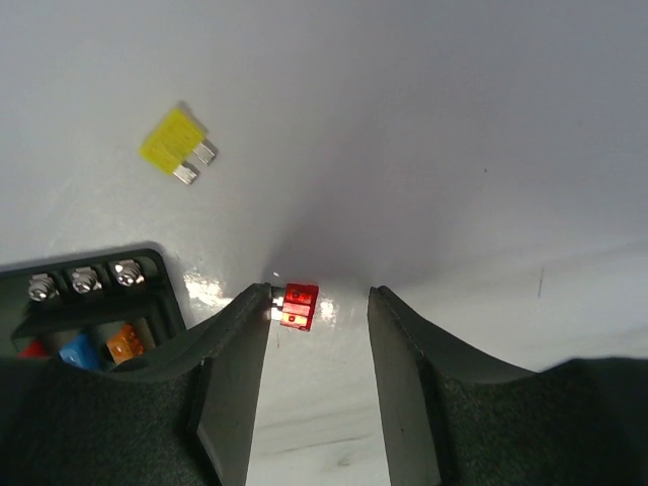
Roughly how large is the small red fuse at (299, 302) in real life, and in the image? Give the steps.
Physical span ≈ 1.7 cm
Edge pixels: (295, 328), (303, 285)
Span in the image = √((303 - 295)² + (328 - 285)²) = 44 px
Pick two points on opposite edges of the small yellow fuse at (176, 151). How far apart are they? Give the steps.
Physical span ≈ 1.9 cm
Edge pixels: (161, 169), (199, 127)
Span in the image = √((199 - 161)² + (169 - 127)²) = 57 px
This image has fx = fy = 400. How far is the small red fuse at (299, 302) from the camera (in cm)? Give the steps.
Distance from the camera = focal length · physical span / span in the image = 400 · 1.7 / 44 = 15.5 cm
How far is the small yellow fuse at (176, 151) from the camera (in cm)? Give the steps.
Distance from the camera = focal length · physical span / span in the image = 400 · 1.9 / 57 = 13.3 cm
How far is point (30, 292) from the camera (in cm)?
13.4
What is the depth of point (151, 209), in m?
0.136
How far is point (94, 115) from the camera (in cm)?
12.3
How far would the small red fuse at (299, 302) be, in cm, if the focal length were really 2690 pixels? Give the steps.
Distance from the camera = focal length · physical span / span in the image = 2690 · 1.7 / 44 = 103.9 cm
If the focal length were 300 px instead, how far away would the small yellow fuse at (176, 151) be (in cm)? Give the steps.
Distance from the camera = focal length · physical span / span in the image = 300 · 1.9 / 57 = 10.0 cm
